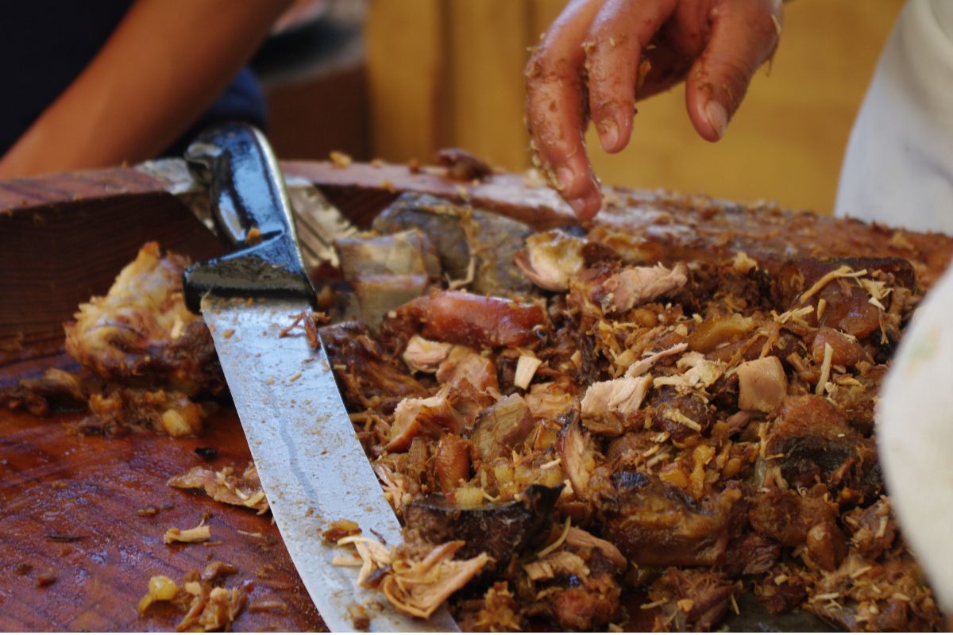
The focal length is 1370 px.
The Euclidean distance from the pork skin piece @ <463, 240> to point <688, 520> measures 30.6 cm.
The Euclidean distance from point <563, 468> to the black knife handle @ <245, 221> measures 28.8 cm.
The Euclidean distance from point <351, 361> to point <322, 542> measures 14.9 cm.
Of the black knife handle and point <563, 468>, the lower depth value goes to point <563, 468>.
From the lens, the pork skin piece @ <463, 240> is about 90.5 cm away.
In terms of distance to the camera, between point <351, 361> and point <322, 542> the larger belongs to point <351, 361>.
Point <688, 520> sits 66.2 cm from the camera.
